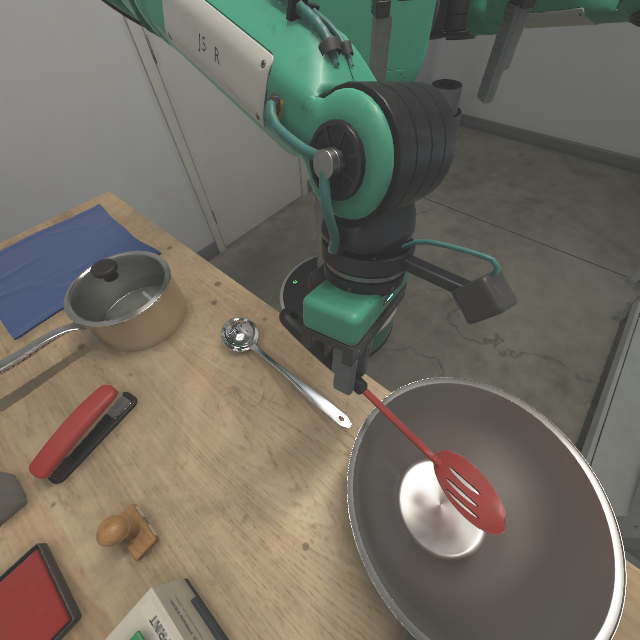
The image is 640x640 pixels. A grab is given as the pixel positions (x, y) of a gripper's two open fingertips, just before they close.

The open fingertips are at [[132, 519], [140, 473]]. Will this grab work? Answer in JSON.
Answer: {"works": false, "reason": "finger_hits_object"}

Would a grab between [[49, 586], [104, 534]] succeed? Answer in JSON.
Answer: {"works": false, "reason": "finger_hits_object"}

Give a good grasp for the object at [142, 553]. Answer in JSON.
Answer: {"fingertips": [[96, 556], [143, 506]]}

